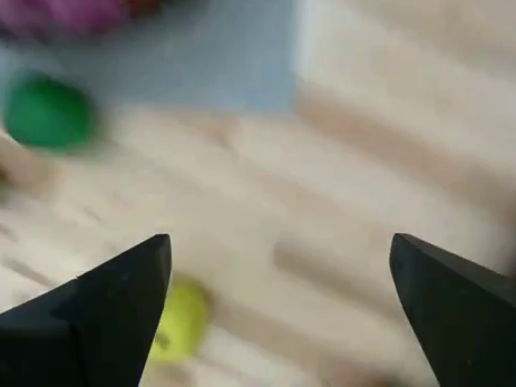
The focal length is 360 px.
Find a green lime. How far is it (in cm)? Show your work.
Location: (49, 109)
Opposite edges: (45, 148), (53, 79)
Size in the image = √((53 - 45)² + (148 - 79)²) = 69 px
Actual size ≈ 5.7 cm
Distance = focal length × actual size / size in the image = 360 × 5.7 / 69 = 29.7 cm
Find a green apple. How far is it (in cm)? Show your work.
Location: (185, 312)
Opposite edges: (171, 362), (195, 284)
Size in the image = √((195 - 171)² + (362 - 284)²) = 82 px
Actual size ≈ 7.2 cm
Distance = focal length × actual size / size in the image = 360 × 7.2 / 82 = 31.6 cm
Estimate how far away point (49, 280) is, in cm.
37.2
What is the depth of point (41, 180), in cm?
35.4
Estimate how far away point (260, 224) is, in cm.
34.0
